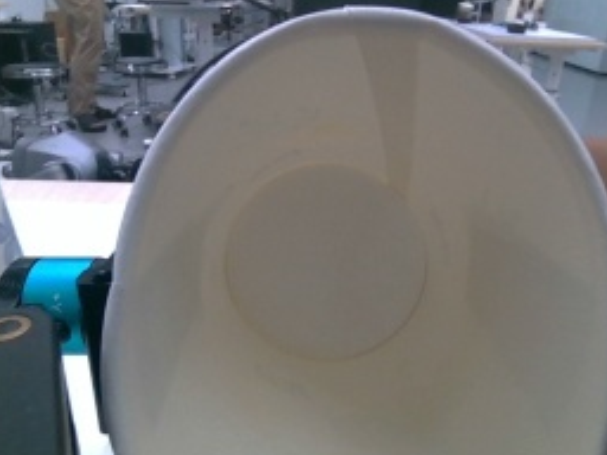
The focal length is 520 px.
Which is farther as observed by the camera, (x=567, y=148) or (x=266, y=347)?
(x=266, y=347)

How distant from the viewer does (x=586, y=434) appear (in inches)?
3.04

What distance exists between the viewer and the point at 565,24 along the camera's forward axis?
489.4 centimetres

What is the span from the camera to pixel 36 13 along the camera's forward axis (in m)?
3.384

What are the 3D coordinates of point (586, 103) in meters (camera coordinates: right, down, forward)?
(2.283, -1.008, 4.207)

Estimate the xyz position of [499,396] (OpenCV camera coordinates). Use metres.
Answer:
(0.034, 0.030, 0.091)

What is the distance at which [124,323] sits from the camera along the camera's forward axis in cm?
7.6

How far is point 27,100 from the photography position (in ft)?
10.049

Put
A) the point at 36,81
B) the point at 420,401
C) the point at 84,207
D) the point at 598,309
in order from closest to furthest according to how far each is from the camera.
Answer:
the point at 598,309
the point at 420,401
the point at 84,207
the point at 36,81

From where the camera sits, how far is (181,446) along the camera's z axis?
8.4 cm

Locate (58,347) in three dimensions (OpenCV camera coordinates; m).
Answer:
(-0.032, 0.016, 0.066)

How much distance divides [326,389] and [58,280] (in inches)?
2.31

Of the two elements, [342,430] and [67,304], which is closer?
[67,304]

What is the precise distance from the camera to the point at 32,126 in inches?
119.19

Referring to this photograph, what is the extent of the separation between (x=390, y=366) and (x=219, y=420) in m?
0.040

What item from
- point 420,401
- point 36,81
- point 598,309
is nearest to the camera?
point 598,309

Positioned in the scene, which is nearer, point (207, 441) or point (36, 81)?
point (207, 441)

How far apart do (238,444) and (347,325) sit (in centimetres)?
3.5

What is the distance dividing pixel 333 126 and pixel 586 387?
5.8 cm

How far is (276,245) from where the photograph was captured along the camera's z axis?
0.105 m

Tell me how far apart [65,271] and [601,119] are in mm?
4356

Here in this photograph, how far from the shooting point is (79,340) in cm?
8.2
